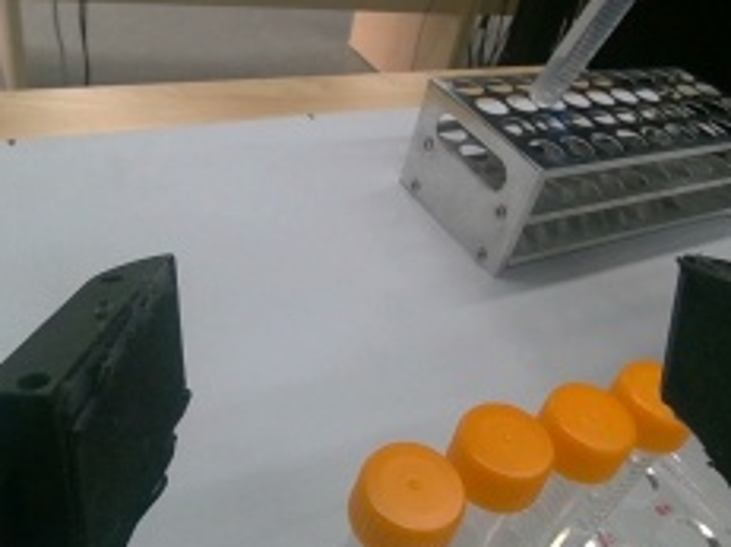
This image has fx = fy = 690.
Which would the camera see as farther away: the spot at pixel column 276, row 352 or the spot at pixel column 68, row 64?
Answer:
the spot at pixel column 68, row 64
what depth is the spot at pixel column 106, row 371 at
Roughly is fine.
Answer:
7 cm
Tell me how far into the scene the spot at pixel column 185, row 238 sits, measured from the camera. Roughly is fine.
Answer:
36 cm
Between the spot at pixel column 504, row 251 and the spot at pixel column 653, row 371, what's closest to the camera?
Answer:
the spot at pixel column 653, row 371
distance from camera to the spot at pixel column 485, row 210? Roughly is fine.
Answer:
39 cm
